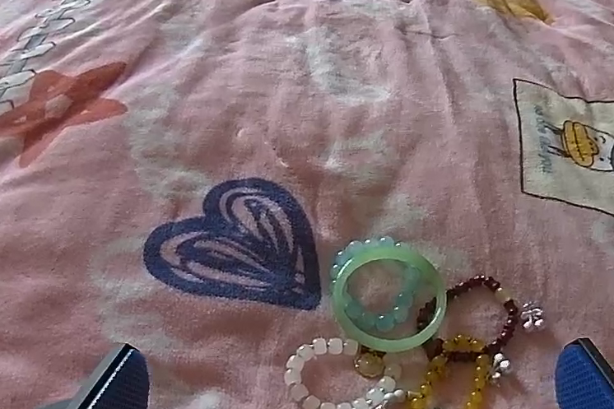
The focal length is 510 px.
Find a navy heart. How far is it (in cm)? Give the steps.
Pixel: (249, 247)
Edge pixels: (156, 227), (315, 249)
Apparent size = √((315 − 156)² + (249 − 227)²) = 161 px
True size ≈ 11.8 cm
Depth = focal length × true size / apparent size = 510 × 11.8 / 161 = 37.4 cm
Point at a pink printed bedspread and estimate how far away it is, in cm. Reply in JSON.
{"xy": [455, 69], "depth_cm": 50.9}
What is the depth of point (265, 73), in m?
0.488
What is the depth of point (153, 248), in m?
0.342
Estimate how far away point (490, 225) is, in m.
0.365
